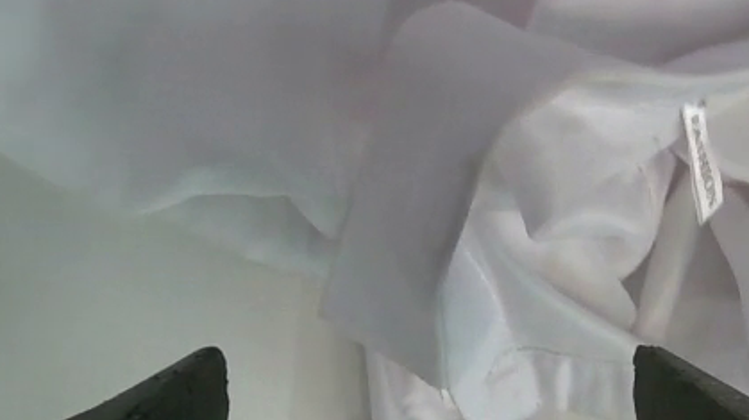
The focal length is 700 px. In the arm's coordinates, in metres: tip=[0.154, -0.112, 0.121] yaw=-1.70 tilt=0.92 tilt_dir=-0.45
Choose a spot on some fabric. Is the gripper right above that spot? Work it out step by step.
Fabric: at (447, 52)
Spot straight below the gripper: (312, 328)
Error right in the picture ≈ 0.008 m
Error up in the picture ≈ 0.071 m
Picture right, in the arm's axes = (cos(yaw), sin(yaw)) = (cos(-1.70), sin(-1.70)) = (-0.129, -0.992)
Picture up, in the arm's axes = (-sin(yaw), cos(yaw)) = (0.992, -0.129)
Move = error right * picture right + error up * picture up = 0.008 * (-0.129, -0.992) + 0.071 * (0.992, -0.129) = (0.069, -0.017) m
New position = tip + move = (0.154, -0.112) + (0.069, -0.017) = (0.223, -0.129) m
Distance to move = sqrt(0.069^2 + (-0.017)^2) = 0.071 m
Lined up (within 0.02 m)? 0.071 >= 0.02, so no
